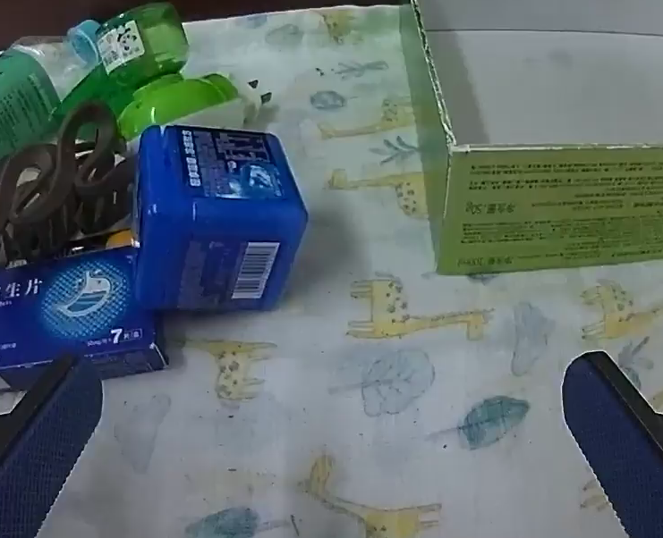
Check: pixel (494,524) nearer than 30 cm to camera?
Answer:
Yes
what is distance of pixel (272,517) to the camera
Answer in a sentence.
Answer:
I'd estimate 16.7 cm.
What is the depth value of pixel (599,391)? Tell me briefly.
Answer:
Depth: 9.4 cm.
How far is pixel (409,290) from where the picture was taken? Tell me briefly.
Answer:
Estimated at 22.1 cm.
